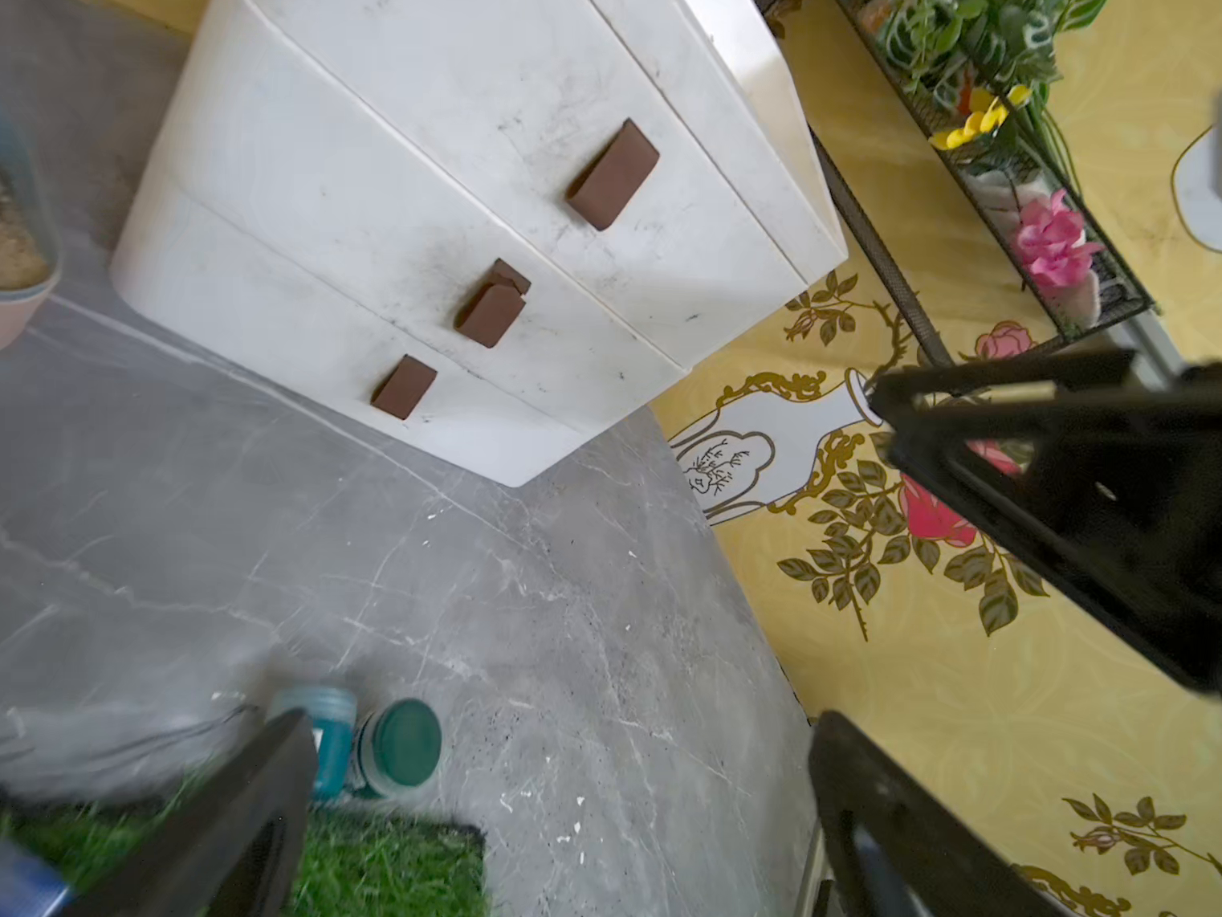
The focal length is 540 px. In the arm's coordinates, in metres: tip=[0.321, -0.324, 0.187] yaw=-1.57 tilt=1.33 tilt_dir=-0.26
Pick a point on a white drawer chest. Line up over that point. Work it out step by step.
White drawer chest: at (393, 117)
Going straight down, the gripper lands at: (184, 854)
Offset right in the picture ≈ -0.065 m (measured parallel to the ground, though from here the point appears right of the landing spot)
Offset up in the picture ≈ 0.193 m
Picture right, in the arm's axes = (cos(yaw), sin(yaw)) = (cos(-1.57), sin(-1.57)) = (0.001, -1.000)
Picture up, in the arm's axes = (-sin(yaw), cos(yaw)) = (1.000, 0.001)
Move = offset right * picture right + offset up * picture up = -0.065 * (0.001, -1.000) + 0.193 * (1.000, 0.001) = (0.193, 0.065) m
Target = tip + move = (0.321, -0.324) + (0.193, 0.065) = (0.514, -0.259) m
Length of the move = sqrt(0.193^2 + 0.065^2) = 0.204 m
Lined up before moving (within 0.02 m)? 0.204 >= 0.02, so no
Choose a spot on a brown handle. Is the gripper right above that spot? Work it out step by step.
Brown handle: at (601, 191)
Going straight down, the gripper lands at: (184, 854)
Offset right in the picture ≈ 0.009 m
Offset up in the picture ≈ 0.191 m
Picture right, in the arm's axes = (cos(yaw), sin(yaw)) = (cos(-1.57), sin(-1.57)) = (0.001, -1.000)
Picture up, in the arm's axes = (-sin(yaw), cos(yaw)) = (1.000, 0.001)
Move = offset right * picture right + offset up * picture up = 0.009 * (0.001, -1.000) + 0.191 * (1.000, 0.001) = (0.191, -0.009) m
Target = tip + move = (0.321, -0.324) + (0.191, -0.009) = (0.512, -0.333) m
Length of the move = sqrt(0.191^2 + (-0.009)^2) = 0.191 m
Lined up (within 0.02 m)? 0.191 >= 0.02, so no
